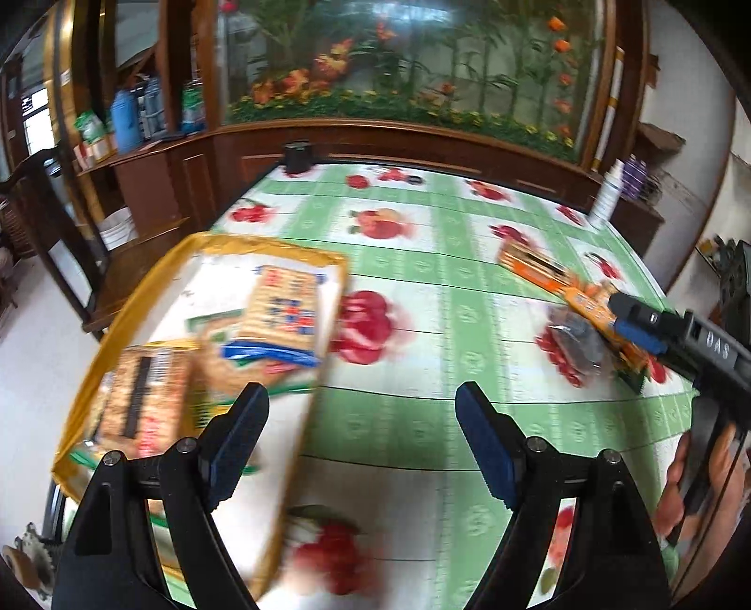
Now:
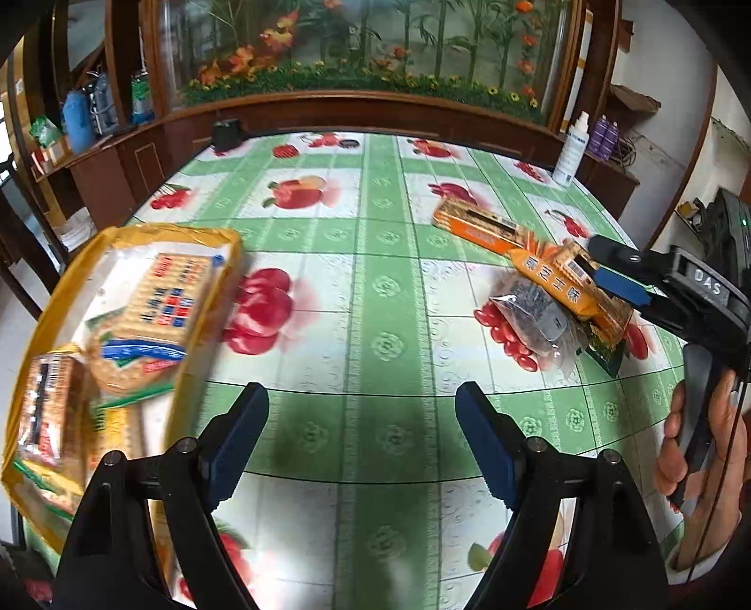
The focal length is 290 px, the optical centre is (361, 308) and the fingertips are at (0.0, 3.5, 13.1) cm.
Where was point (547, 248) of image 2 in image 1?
[588, 288]
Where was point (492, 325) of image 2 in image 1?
[548, 350]
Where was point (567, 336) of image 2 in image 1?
[604, 360]
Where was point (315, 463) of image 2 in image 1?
[422, 455]
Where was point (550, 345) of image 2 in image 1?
[593, 366]
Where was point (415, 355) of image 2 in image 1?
[494, 370]
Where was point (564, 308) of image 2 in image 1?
[602, 337]
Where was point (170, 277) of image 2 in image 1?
[281, 288]
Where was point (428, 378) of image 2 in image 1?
[505, 389]
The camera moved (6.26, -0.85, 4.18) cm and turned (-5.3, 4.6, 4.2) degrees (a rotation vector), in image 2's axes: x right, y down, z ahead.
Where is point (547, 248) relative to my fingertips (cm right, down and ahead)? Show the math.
Same point in image 1: (588, 288)
Lens distortion: too large to triangulate
Depth ≈ 26.2 cm
Right of the camera ≈ 20.1 cm
Down from the camera ≈ -6.5 cm
Offset = (right, down, depth) - fingertips = (20.1, -6.5, 26.2) - (0.0, 3.5, 13.1) = (20.1, -10.0, 13.1) cm
Between the fingers? no
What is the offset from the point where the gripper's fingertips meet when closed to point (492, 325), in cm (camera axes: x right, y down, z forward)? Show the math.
Same point in image 1: (548, 350)
Lens distortion: too large to triangulate
Depth ≈ 22.2 cm
Right of the camera ≈ 10.9 cm
Down from the camera ≈ 1.5 cm
Offset = (right, down, depth) - fingertips = (10.9, 1.5, 22.2) - (0.0, 3.5, 13.1) = (10.9, -2.0, 9.1) cm
Between the fingers? no
